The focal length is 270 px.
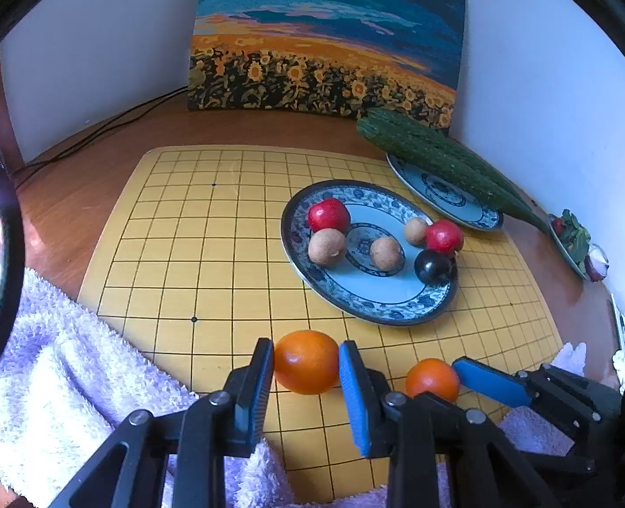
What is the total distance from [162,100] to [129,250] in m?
0.344

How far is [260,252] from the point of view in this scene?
0.192 m

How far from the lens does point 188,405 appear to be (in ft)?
0.354

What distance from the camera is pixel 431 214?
0.275 metres

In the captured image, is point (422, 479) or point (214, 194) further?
point (214, 194)

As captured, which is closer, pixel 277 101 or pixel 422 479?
pixel 422 479

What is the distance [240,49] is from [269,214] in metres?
0.308

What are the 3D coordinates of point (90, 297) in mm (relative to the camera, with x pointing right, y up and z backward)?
(-152, -26, -137)

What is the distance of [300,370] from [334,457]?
0.057 m

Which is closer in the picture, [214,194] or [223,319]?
[223,319]

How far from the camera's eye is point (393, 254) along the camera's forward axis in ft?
0.608

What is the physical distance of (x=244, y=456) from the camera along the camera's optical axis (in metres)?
0.061

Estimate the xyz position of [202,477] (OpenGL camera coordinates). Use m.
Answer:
(-0.024, -0.049, -0.040)

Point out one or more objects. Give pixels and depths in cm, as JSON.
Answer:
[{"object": "sunflower painting", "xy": [324, 52], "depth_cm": 34.7}]

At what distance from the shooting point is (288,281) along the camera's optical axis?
0.181 metres

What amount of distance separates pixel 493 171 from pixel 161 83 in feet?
1.759

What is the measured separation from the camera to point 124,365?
10.9 centimetres

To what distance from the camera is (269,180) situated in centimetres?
25.0
